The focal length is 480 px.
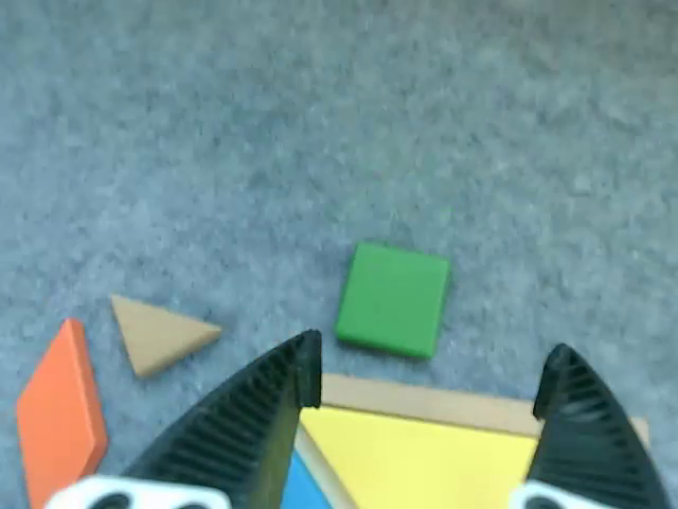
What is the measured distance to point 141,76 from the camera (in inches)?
8.88

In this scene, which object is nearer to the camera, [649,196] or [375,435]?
[375,435]

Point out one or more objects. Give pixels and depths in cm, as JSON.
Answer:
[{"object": "green square", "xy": [392, 299], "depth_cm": 16.7}, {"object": "tray", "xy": [456, 403], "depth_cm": 15.4}]

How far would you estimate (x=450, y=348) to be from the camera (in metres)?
0.17

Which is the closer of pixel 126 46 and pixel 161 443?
pixel 161 443

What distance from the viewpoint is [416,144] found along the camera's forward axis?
0.20m

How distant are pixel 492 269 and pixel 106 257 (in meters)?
0.15

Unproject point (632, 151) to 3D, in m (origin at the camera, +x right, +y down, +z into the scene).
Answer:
(0.110, -0.041, 0.188)

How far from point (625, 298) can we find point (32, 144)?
0.26 meters

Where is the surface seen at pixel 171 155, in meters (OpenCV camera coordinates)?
(-0.079, -0.043, 0.209)

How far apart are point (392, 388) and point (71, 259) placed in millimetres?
140

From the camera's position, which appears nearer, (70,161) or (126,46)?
(70,161)

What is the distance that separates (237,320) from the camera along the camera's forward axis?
18.1 cm

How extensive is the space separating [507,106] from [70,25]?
0.22 m

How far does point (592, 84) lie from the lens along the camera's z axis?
0.655ft

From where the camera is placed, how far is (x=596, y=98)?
0.647 feet

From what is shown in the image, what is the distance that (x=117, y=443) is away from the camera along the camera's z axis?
0.558 ft

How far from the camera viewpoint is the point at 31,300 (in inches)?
7.57
